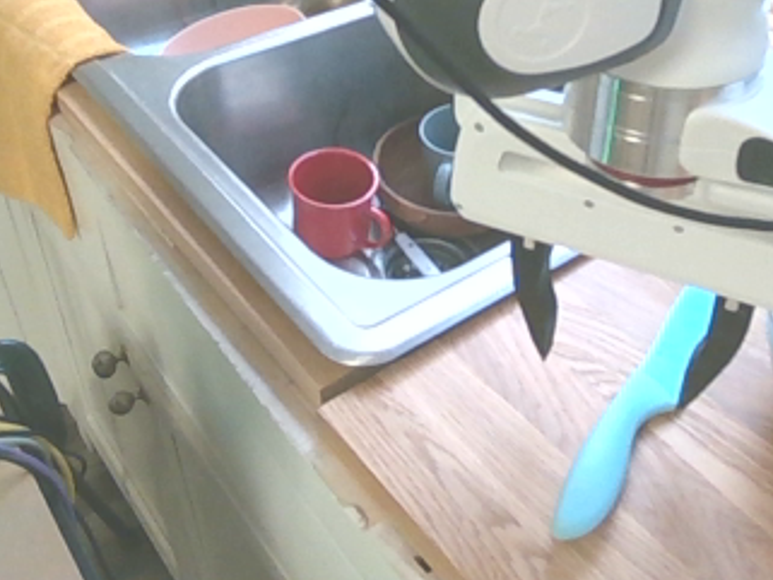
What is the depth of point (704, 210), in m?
0.444
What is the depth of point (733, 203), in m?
0.431
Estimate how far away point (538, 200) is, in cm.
48.5
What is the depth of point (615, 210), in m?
0.465
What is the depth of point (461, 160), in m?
0.495
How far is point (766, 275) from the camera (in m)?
0.443
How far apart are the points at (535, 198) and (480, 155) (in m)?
0.036
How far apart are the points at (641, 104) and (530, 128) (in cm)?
7.8
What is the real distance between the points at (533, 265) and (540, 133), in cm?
9.3
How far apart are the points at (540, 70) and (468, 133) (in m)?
0.144
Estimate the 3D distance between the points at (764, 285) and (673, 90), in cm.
12.0
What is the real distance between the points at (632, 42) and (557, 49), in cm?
2.9
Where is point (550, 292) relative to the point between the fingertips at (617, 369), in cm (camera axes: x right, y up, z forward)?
-4.2, 4.8, -2.3
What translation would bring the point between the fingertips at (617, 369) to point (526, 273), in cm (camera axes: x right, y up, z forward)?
-5.6, 5.8, -2.2
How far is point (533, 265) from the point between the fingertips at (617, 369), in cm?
8.6
